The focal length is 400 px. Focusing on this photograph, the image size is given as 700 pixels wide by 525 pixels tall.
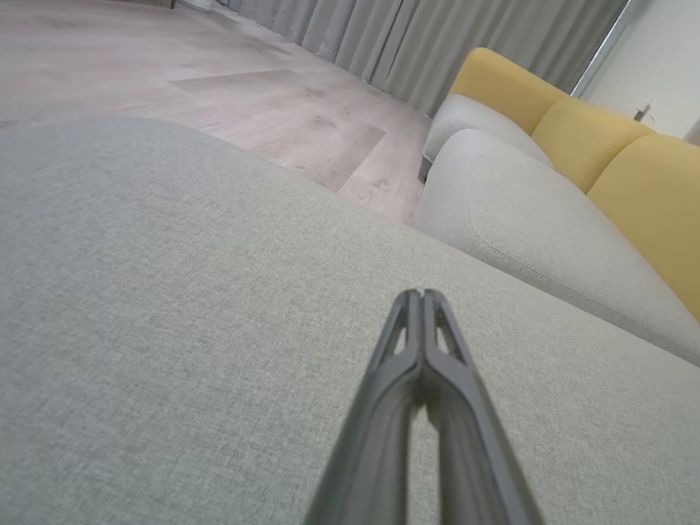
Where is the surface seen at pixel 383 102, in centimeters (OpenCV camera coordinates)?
(25.0, -118.4, 300.2)

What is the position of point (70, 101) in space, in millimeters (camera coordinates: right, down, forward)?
(-721, -420, 1157)

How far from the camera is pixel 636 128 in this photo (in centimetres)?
145.6

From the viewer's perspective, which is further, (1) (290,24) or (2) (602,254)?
(1) (290,24)

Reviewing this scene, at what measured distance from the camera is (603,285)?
24.04 inches

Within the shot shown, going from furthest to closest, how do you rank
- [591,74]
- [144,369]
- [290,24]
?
[290,24], [591,74], [144,369]

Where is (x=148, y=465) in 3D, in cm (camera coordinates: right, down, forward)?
(-7.1, 7.3, 15.3)

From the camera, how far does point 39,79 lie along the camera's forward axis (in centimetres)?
118.6

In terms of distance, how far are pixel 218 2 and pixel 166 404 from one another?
405.3 centimetres

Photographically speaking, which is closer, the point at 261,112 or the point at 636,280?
the point at 636,280

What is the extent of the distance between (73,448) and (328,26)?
3.772 meters

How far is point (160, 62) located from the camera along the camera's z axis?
1689mm

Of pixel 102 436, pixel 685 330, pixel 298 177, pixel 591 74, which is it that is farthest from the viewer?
pixel 591 74

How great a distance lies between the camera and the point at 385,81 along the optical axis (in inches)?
135.80

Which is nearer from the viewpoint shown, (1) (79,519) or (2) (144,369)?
(1) (79,519)

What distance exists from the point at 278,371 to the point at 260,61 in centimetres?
253.4

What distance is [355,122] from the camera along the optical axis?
7.211 feet

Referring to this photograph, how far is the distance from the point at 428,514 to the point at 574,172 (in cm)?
183.9

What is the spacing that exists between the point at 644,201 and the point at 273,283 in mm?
1308

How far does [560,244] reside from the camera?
0.651 metres

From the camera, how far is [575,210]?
0.903m

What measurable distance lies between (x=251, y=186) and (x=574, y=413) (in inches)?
12.06

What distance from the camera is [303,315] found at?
240 mm
